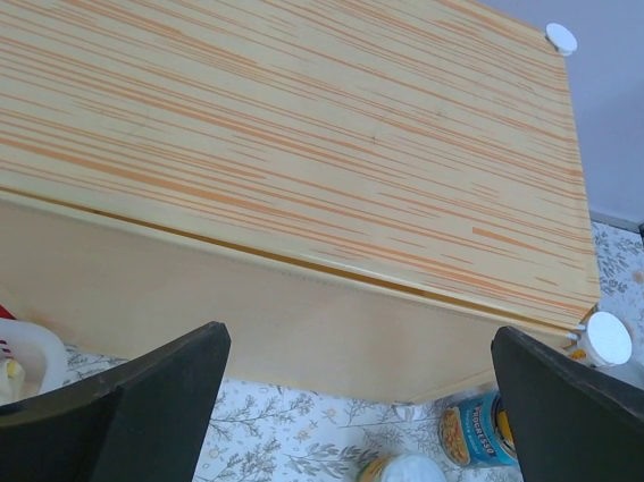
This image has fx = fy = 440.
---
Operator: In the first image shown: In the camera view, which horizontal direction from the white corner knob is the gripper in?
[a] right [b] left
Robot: [b] left
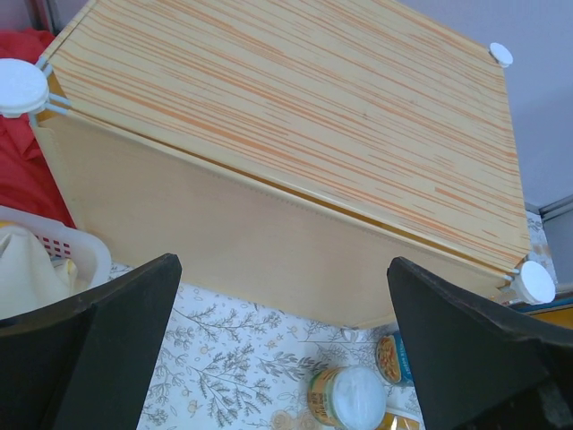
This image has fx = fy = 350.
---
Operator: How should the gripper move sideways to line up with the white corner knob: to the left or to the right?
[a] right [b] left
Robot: [a] right
